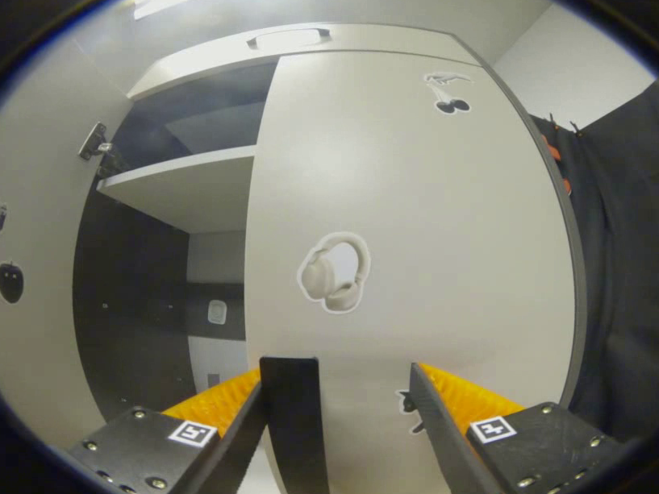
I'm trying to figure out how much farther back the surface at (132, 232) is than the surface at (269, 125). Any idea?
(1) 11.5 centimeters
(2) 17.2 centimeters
(1) 11.5 centimeters
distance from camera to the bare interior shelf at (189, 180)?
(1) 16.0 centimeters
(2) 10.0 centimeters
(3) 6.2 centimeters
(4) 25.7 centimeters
(4) 25.7 centimeters
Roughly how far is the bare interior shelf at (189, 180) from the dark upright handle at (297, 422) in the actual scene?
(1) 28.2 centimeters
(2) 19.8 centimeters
(1) 28.2 centimeters
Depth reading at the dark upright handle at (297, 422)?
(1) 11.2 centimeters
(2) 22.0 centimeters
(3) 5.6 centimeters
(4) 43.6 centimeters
(1) 11.2 centimeters
